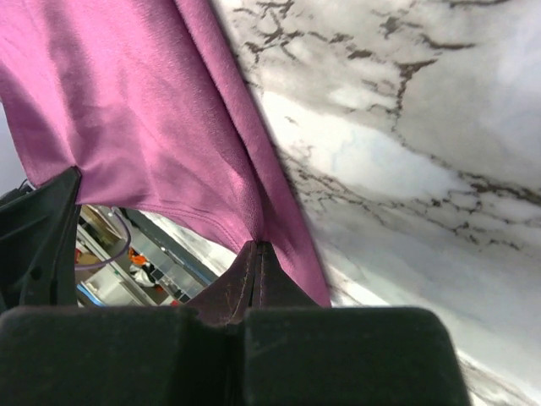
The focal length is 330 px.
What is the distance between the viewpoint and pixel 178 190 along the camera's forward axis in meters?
0.194

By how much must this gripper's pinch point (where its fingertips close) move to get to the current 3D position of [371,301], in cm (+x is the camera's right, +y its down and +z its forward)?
(5.1, 2.4, 0.0)

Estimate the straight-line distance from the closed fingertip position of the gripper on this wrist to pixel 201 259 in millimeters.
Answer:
244

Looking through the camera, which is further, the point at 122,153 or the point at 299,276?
the point at 122,153

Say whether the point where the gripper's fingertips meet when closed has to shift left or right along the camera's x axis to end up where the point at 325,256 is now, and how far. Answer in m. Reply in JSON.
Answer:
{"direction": "right", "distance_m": 0.030}

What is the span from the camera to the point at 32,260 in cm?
22.9

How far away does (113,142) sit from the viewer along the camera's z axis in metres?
0.207

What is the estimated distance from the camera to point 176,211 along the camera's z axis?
219 millimetres

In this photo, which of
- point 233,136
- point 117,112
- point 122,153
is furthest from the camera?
point 122,153

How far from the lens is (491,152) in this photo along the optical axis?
0.064m

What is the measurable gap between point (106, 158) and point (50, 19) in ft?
0.310

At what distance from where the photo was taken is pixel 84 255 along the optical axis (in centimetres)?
235.3

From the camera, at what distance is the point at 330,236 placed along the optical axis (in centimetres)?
13.3

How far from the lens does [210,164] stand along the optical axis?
14.4 cm

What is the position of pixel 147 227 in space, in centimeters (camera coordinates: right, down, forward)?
(-18.3, 3.4, 48.4)

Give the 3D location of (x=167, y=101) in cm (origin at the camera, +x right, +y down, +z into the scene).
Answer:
(-4.2, -4.1, 13.1)

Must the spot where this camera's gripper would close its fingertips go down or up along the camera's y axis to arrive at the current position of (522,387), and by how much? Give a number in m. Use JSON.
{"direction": "down", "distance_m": 0.045}

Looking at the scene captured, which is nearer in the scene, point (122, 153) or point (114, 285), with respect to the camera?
point (122, 153)

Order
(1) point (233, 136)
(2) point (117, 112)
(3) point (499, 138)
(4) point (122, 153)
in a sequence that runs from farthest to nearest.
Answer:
(4) point (122, 153), (2) point (117, 112), (1) point (233, 136), (3) point (499, 138)

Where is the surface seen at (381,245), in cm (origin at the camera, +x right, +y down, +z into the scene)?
(3.7, 1.4, 11.2)

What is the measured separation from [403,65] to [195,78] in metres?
0.069

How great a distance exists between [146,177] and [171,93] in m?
0.103

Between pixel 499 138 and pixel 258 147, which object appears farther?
pixel 258 147

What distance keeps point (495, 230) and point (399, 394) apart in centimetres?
6.4

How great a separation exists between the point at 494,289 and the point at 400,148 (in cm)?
5.0

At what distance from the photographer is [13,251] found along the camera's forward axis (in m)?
0.238
